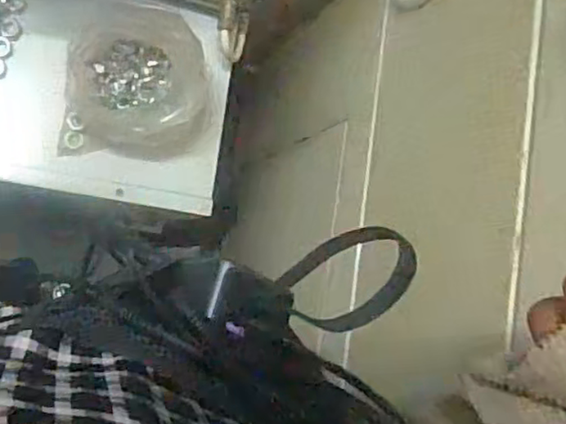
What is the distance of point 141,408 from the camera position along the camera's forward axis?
27.4 cm

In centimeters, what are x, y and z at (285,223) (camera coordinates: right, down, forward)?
(-0.5, 1.6, 97.2)

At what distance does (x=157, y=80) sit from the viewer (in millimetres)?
521

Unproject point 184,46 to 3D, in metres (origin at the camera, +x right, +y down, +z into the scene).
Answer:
(-0.078, -0.128, 0.483)

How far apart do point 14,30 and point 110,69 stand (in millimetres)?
89

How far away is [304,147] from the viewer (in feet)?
3.181

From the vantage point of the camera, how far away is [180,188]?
0.551 metres

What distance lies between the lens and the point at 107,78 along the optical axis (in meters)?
0.509

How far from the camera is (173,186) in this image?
54.9 centimetres

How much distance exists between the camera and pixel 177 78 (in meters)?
0.491

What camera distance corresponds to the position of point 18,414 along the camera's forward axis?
220mm

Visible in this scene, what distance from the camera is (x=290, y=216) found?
97.0 centimetres

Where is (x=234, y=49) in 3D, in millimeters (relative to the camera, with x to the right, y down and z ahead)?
(-47, -146, 575)
